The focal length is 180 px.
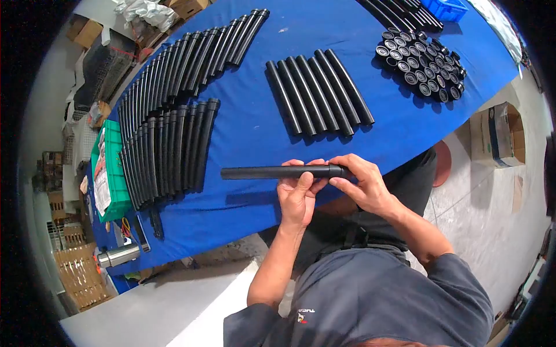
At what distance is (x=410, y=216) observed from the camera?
28.0 cm

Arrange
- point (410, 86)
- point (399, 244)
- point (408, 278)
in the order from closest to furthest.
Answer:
1. point (408, 278)
2. point (410, 86)
3. point (399, 244)

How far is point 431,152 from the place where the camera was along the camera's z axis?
39.0 cm

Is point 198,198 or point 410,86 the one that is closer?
point 410,86

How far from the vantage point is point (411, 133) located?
0.339 metres

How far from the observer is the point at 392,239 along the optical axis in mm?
407

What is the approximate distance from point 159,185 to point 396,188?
68.4 cm

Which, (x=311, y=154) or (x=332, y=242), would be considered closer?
(x=311, y=154)

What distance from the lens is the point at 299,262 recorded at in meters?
0.440

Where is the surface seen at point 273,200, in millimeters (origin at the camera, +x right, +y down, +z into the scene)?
(-35, 57, 415)

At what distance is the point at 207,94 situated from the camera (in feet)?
1.464

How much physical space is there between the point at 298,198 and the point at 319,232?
0.614ft

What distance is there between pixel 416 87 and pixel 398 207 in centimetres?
30.9

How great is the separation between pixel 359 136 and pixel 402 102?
15.1cm

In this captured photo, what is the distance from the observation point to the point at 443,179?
67.4cm

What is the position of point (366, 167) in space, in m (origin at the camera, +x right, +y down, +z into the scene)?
(0.133, -0.015, 0.280)

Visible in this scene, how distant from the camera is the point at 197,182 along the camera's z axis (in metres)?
0.444

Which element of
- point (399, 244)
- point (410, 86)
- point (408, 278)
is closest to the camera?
point (408, 278)

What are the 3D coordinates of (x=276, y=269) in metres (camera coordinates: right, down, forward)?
(-0.026, 0.199, 0.342)

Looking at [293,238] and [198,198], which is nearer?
[293,238]

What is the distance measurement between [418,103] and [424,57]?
0.471 ft

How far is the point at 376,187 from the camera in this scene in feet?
0.898

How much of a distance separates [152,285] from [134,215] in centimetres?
83.5
